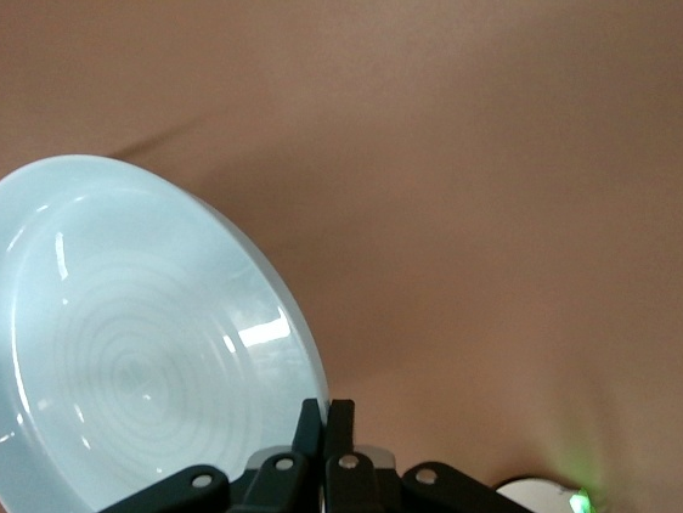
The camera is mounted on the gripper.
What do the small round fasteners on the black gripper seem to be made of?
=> Metal
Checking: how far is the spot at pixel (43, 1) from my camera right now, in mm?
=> 489mm
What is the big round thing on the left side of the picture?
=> A pale plate or shallow dish
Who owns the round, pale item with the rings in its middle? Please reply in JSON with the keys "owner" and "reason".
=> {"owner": null, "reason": "The photo can't show who owns it."}
